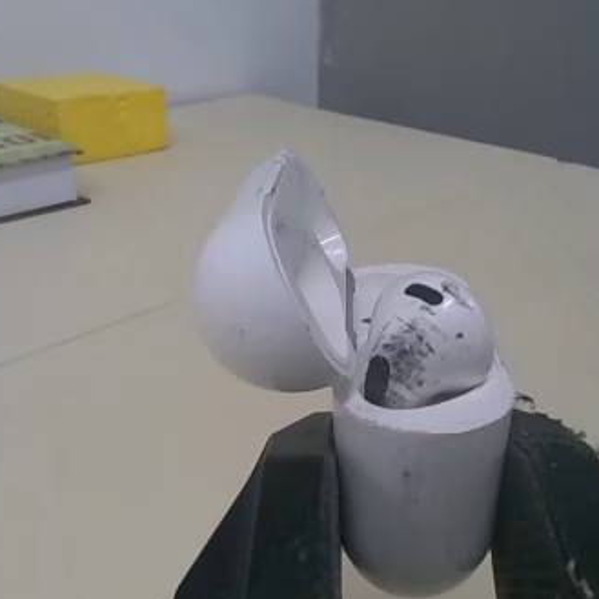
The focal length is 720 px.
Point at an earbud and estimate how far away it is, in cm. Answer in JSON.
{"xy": [432, 339], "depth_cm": 7.5}
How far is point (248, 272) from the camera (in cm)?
7.3
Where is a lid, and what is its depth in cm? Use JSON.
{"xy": [274, 283], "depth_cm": 7.2}
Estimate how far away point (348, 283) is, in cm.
8.4
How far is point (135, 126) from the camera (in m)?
0.57
